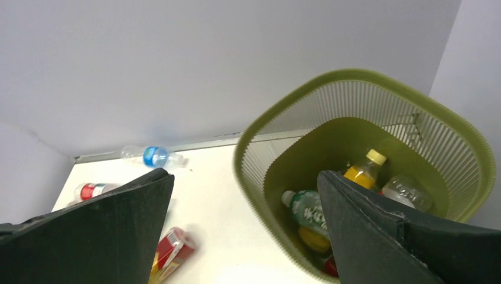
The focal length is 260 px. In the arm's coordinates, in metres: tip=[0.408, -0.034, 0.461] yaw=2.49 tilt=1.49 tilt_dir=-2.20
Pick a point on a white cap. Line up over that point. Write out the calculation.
White cap: at (288, 193)
Going straight down, the gripper lands at: (321, 275)
Gap right in the image ≈ -0.033 m
Gap up in the image ≈ 0.132 m
Image right, in the arm's axes = (cos(yaw), sin(yaw)) = (cos(2.49), sin(2.49)) = (-0.795, 0.606)
Image up, in the arm's axes = (-sin(yaw), cos(yaw)) = (-0.606, -0.795)
Move = gap right * image right + gap up * image up = -0.033 * (-0.795, 0.606) + 0.132 * (-0.606, -0.795) = (-0.054, -0.125) m
Target = tip + move = (0.408, -0.034) + (-0.054, -0.125) = (0.354, -0.159) m
Distance to move = sqrt((-0.054)^2 + (-0.125)^2) = 0.136 m
Lined up before moving (within 0.02 m)? 0.136 >= 0.02, so no
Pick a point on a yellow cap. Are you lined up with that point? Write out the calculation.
Yellow cap: at (373, 155)
Going straight down, the gripper lands at: (321, 275)
Gap right in the image ≈ 0.127 m
Gap up in the image ≈ 0.160 m
Image right, in the arm's axes = (cos(yaw), sin(yaw)) = (cos(2.49), sin(2.49)) = (-0.795, 0.606)
Image up, in the arm's axes = (-sin(yaw), cos(yaw)) = (-0.606, -0.795)
Move = gap right * image right + gap up * image up = 0.127 * (-0.795, 0.606) + 0.160 * (-0.606, -0.795) = (-0.198, -0.050) m
Target = tip + move = (0.408, -0.034) + (-0.198, -0.050) = (0.210, -0.084) m
Distance to move = sqrt((-0.198)^2 + (-0.050)^2) = 0.204 m
Lined up (within 0.02 m)? 0.204 >= 0.02, so no
